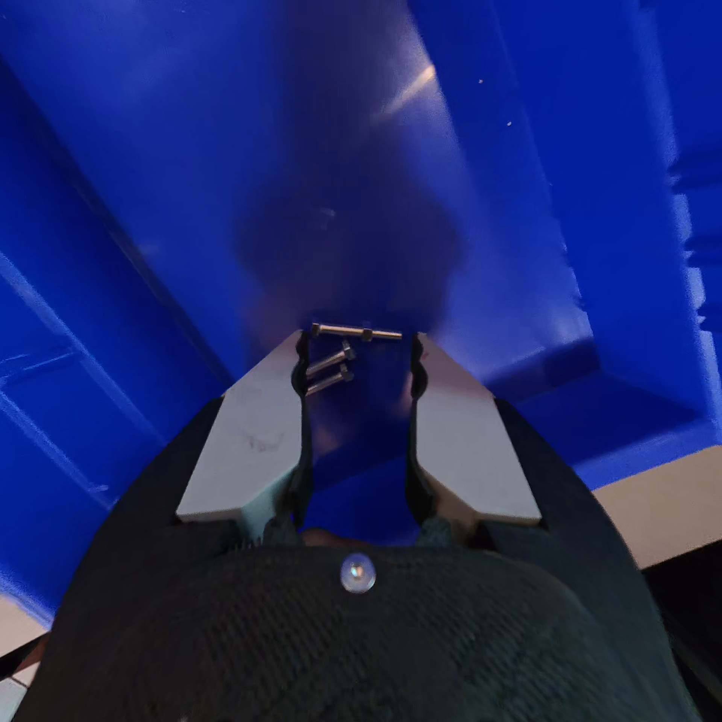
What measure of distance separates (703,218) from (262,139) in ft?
0.51

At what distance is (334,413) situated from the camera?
171 millimetres

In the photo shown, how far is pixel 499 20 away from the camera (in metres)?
0.11

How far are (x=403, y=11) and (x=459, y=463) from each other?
6.43 inches

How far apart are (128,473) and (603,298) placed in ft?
0.66

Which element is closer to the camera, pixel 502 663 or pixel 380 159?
pixel 502 663

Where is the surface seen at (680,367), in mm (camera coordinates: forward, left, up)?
(116, -123, -2)

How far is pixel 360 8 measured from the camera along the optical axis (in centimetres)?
11.5

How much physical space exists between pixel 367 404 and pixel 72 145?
178 mm

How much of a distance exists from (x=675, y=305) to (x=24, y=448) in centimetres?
21.0

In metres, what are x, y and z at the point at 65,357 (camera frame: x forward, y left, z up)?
(0.102, 0.100, 0.001)

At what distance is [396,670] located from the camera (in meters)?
0.04

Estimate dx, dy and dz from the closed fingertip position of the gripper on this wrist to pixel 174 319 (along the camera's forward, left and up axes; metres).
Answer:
(0.001, 0.094, 0.007)

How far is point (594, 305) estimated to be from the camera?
142mm

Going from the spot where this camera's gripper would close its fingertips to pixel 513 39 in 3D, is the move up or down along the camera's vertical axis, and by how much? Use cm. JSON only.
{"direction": "up", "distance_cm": 10.5}

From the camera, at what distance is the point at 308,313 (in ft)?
0.50

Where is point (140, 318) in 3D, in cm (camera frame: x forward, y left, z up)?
(13.6, 9.9, 1.9)

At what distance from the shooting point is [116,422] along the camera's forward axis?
0.11 metres

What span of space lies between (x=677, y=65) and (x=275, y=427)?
0.452ft

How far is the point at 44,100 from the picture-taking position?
12.5 centimetres

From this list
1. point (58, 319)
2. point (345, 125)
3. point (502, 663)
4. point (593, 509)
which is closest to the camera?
point (502, 663)

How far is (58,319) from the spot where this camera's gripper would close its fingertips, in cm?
11.5

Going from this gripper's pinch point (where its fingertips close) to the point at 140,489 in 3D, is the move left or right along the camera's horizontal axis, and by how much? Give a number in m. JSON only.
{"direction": "left", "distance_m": 0.048}

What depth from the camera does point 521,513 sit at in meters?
0.06

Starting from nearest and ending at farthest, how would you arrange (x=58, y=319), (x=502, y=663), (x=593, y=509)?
(x=502, y=663), (x=593, y=509), (x=58, y=319)

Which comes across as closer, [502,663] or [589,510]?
[502,663]
